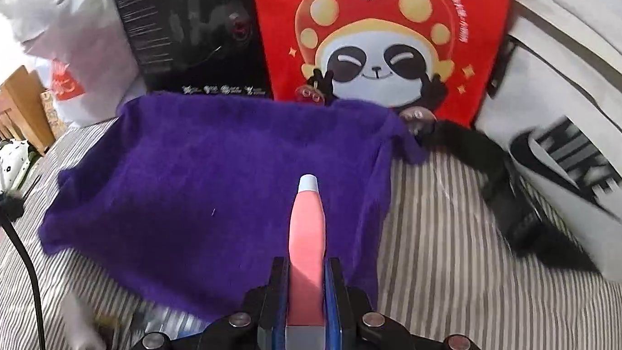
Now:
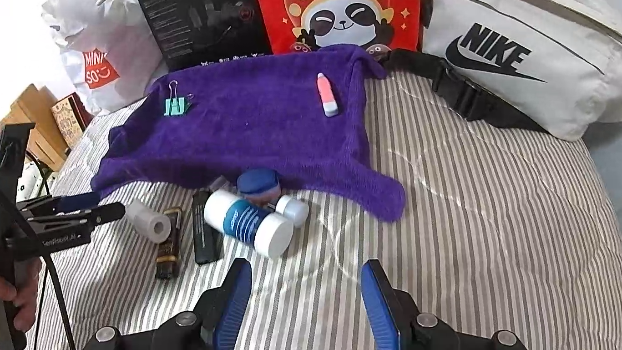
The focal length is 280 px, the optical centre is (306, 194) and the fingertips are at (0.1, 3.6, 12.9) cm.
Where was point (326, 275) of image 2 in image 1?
out of view
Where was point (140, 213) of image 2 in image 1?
[73, 324]
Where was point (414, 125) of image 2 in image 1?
[448, 257]
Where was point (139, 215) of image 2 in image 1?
[72, 327]
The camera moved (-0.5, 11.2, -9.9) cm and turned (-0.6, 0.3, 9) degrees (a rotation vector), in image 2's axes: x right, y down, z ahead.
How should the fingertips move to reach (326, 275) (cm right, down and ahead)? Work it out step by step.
In image 1: out of view, so can't triangulate
Depth by eye ≈ 21.8 cm
Right of the camera ≈ 1.6 cm
Down from the camera ≈ 6.5 cm
From the fingertips = (right, down, depth) − fingertips = (1.6, 6.5, 21.8) − (0.1, 3.6, 12.9) = (1.5, 2.9, 8.9) cm
Between the fingers? no
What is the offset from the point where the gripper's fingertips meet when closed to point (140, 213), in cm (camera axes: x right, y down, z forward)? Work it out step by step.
In image 1: (73, 324)
Lens distortion: too large to triangulate
Depth by eye ≈ 24.5 cm
Right of the camera ≈ -16.7 cm
Down from the camera ≈ 1.9 cm
From the fingertips = (right, down, depth) − fingertips = (-16.7, 1.9, 24.5) − (0.1, 3.6, 12.9) = (-16.8, -1.7, 11.6) cm
Between the fingers? no
